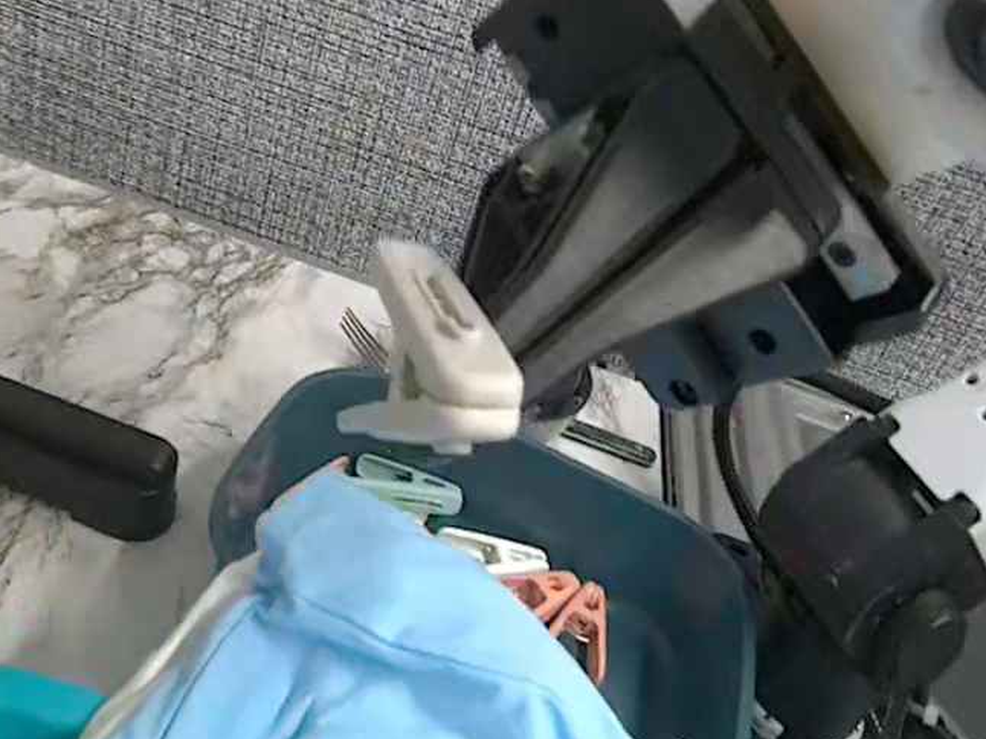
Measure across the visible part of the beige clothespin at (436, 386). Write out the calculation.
True size ≈ 2.6 cm
Endpoints: (424, 446), (459, 281)
Size in the image = √((459 − 424)² + (446 − 281)²) = 169 px
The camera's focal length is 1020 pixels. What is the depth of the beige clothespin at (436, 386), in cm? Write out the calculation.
Depth = focal length × true size / size in the image = 1020 × 2.6 / 169 = 15.7 cm
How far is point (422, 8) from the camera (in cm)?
71.1
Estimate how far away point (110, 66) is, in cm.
76.8
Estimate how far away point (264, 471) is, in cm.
48.5
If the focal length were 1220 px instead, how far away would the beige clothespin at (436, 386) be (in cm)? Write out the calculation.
Depth = focal length × true size / size in the image = 1220 × 2.6 / 169 = 18.8 cm
